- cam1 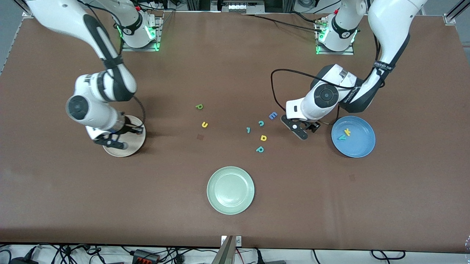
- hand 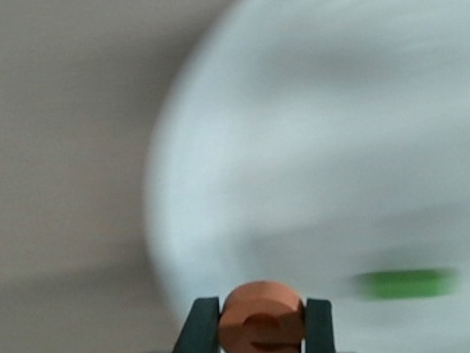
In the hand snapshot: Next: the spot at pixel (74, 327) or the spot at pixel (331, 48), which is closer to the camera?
the spot at pixel (331, 48)
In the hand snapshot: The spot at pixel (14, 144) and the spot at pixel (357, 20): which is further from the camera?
the spot at pixel (14, 144)
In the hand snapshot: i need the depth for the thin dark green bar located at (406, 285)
0.200 metres
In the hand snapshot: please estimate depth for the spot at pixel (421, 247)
0.200 metres
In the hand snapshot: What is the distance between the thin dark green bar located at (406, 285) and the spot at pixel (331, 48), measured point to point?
0.093 metres
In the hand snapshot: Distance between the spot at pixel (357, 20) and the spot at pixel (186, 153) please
0.073 metres
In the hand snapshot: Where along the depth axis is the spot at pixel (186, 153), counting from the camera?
0.183 metres
